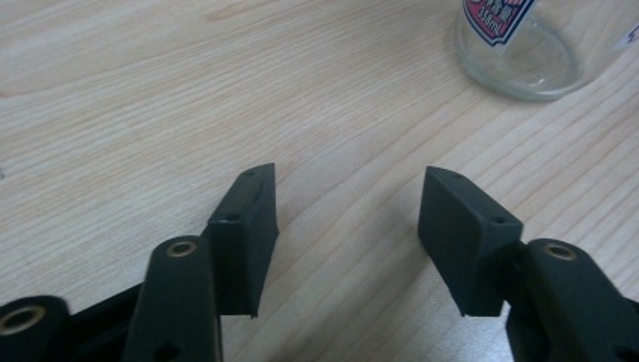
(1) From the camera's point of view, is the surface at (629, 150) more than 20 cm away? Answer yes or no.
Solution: no
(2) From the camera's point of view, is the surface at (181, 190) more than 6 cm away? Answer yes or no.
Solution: yes
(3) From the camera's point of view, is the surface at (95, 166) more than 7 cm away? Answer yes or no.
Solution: yes
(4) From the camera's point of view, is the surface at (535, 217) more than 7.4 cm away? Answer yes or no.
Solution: yes
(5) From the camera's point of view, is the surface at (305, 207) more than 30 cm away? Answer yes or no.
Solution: no
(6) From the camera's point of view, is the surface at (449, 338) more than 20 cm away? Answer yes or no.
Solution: no
